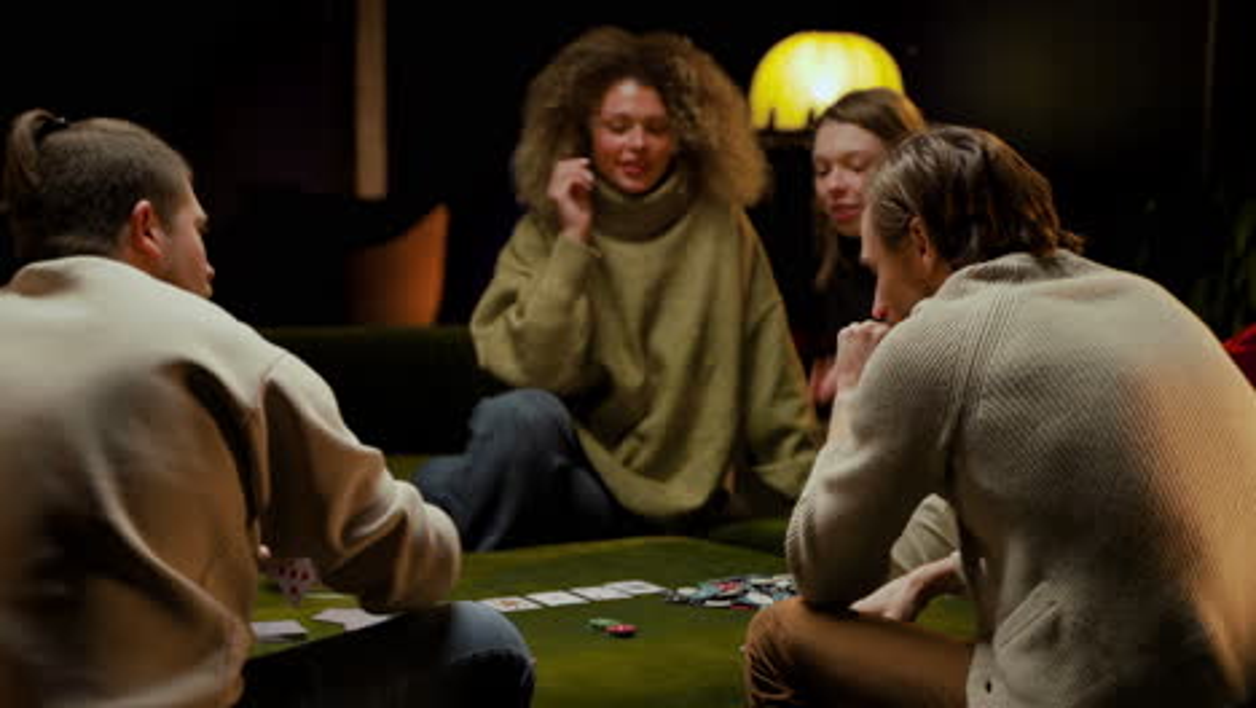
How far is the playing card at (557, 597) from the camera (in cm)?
284.7
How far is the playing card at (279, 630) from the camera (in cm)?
246.2
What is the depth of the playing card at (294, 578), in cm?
167.9
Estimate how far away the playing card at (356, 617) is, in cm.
256.9
